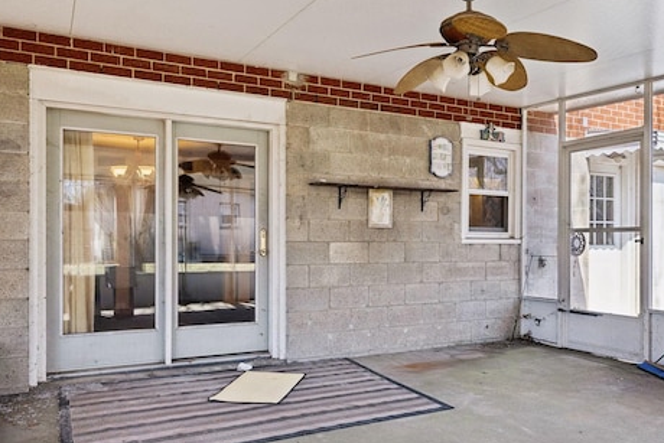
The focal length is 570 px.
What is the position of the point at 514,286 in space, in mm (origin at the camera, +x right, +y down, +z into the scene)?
(2122, 755, 6463)

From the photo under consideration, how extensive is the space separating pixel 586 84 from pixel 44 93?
4.82 metres

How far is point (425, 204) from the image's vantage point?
596cm

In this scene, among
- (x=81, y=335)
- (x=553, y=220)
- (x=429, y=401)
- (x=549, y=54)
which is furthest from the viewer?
(x=553, y=220)

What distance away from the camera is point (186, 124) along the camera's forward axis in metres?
5.14

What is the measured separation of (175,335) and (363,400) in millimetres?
1882

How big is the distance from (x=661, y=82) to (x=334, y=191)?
324 cm

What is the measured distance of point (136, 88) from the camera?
485 centimetres

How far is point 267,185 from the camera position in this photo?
213 inches

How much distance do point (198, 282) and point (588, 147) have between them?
13.6 ft

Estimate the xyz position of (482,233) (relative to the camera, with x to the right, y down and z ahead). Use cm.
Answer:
(171, 13, 635)

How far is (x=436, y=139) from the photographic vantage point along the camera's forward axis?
6010 mm

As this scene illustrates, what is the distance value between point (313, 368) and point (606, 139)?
3.69 metres

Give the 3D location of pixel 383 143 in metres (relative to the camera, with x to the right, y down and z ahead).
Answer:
(0.52, -0.78, 5.77)

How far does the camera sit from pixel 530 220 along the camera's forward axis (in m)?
6.48

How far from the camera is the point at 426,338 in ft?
19.5

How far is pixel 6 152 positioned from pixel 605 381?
502cm

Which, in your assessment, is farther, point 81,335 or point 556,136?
point 556,136

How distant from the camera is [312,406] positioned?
12.9 ft

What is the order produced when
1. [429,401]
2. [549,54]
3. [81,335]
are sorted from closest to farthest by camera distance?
[549,54] → [429,401] → [81,335]

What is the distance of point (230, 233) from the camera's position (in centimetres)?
528

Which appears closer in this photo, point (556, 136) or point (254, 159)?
point (254, 159)
